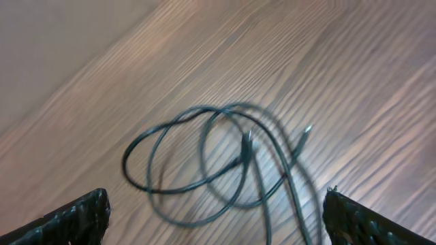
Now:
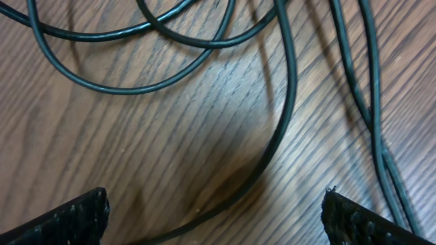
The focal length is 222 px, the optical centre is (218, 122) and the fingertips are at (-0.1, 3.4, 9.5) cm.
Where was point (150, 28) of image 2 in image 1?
[203, 183]
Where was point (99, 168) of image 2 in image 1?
out of view
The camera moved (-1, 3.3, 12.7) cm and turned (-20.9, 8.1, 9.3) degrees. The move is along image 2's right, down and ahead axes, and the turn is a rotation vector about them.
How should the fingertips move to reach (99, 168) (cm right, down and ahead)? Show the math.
In image 1: out of view, so can't triangulate
Depth ≈ 14.1 cm
Right of the camera = (x - centre x) * depth / focal length = (99 - 218) * 14.1 / 222 = -7.6 cm
Down from the camera = (y - centre y) * depth / focal length = (168 - 122) * 14.1 / 222 = 2.9 cm
From the fingertips = (right, down, depth) - fingertips = (-7.6, 2.9, 14.1) - (-0.1, 3.4, 9.5) = (-7.5, -0.5, 4.6) cm
Between the fingers? no
